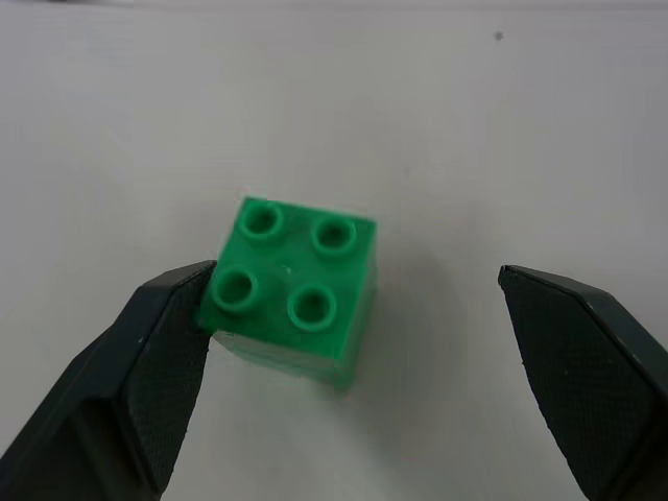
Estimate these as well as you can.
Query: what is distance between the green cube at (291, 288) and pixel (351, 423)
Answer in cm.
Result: About 4.3 cm.
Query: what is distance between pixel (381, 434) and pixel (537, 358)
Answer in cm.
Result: About 4.4 cm.
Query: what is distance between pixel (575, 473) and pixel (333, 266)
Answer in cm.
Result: About 5.9 cm.
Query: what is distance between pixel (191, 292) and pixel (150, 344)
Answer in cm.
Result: About 2.0 cm.
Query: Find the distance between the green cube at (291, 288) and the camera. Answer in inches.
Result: The camera is 3.5 in from the green cube at (291, 288).
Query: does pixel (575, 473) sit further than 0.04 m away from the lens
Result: Yes
